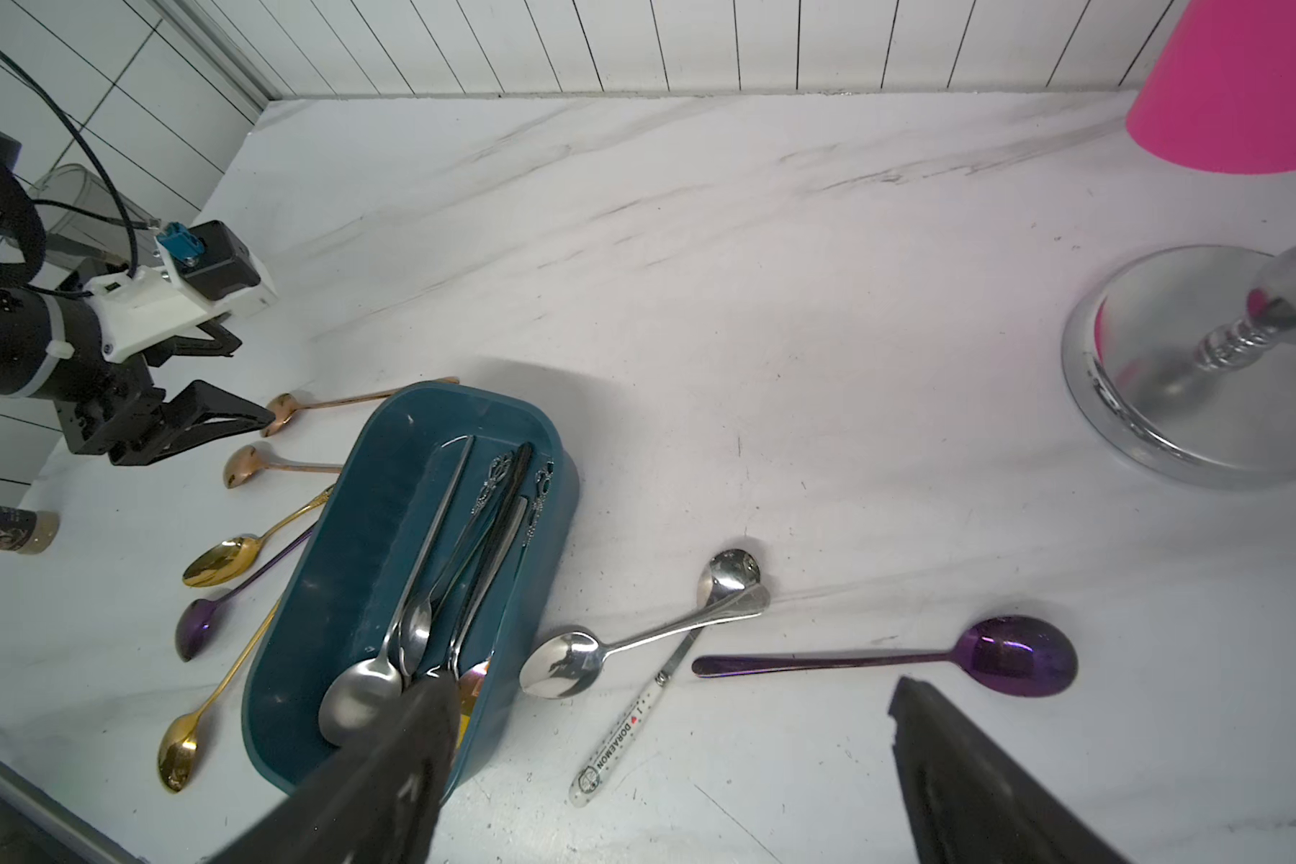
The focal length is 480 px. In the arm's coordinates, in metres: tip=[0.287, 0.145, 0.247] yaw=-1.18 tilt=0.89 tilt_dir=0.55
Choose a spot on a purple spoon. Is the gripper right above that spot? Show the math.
Purple spoon: at (1015, 652)
Going straight down, the gripper lands at: (744, 673)
Error right in the image ≈ 0.148 m
Error up in the image ≈ 0.012 m
Image right, in the arm's axes = (cos(yaw), sin(yaw)) = (cos(-1.18), sin(-1.18)) = (0.381, -0.925)
Image up, in the arm's axes = (-sin(yaw), cos(yaw)) = (0.925, 0.381)
Move = error right × image right + error up × image up = 0.148 × (0.381, -0.925) + 0.012 × (0.925, 0.381) = (0.067, -0.132) m
Target = tip + move = (0.287, 0.145) + (0.067, -0.132) = (0.354, 0.013) m
Distance to move = √(0.067² + (-0.132)²) = 0.148 m
Lined up (within 0.02 m)? 0.148 ≥ 0.02, so no
